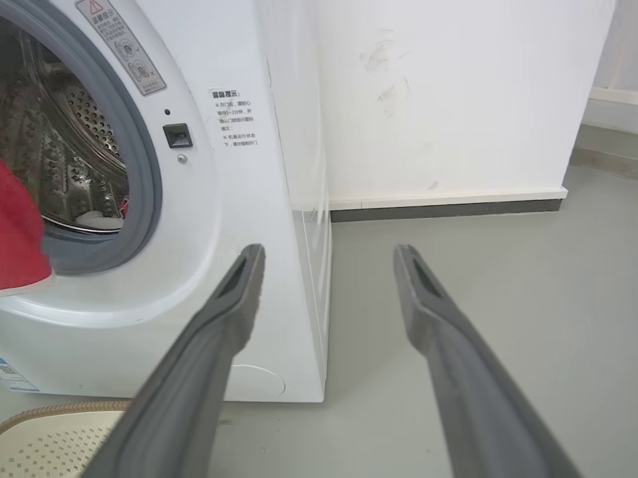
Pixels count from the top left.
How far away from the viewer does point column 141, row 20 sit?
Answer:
252 mm.
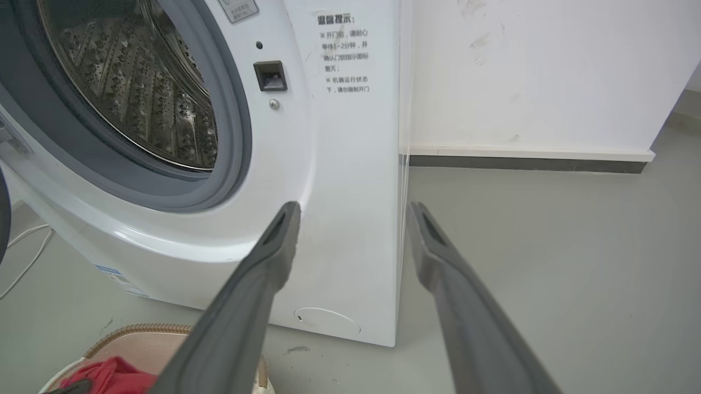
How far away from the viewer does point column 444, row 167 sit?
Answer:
909 mm.
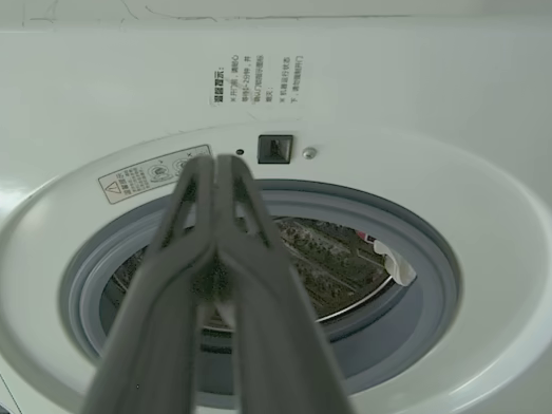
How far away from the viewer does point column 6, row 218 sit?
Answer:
338 mm.
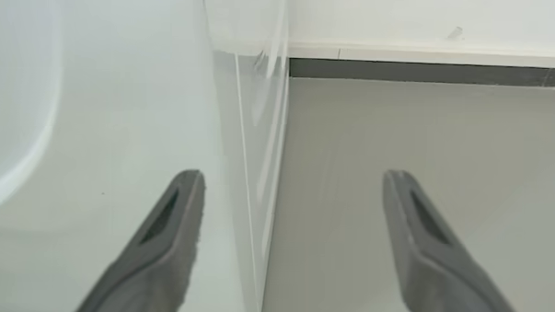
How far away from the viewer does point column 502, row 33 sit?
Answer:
826 mm.
